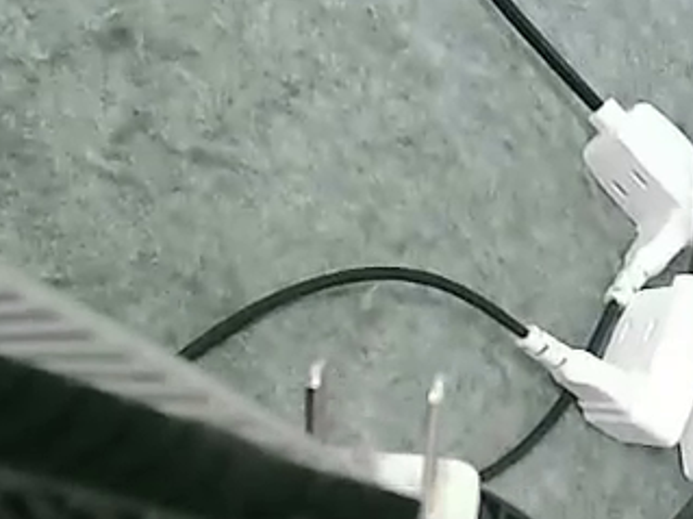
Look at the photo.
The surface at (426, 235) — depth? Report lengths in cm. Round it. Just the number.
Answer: 31
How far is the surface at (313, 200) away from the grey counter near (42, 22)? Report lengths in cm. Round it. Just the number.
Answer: 9
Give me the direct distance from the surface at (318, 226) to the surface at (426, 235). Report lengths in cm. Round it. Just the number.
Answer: 4
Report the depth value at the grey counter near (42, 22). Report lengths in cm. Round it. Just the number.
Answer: 29
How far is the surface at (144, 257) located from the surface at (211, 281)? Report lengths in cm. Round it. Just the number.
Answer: 2
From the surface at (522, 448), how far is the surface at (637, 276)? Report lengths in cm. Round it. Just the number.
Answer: 8
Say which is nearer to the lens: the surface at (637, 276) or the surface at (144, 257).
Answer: surface at (144, 257)
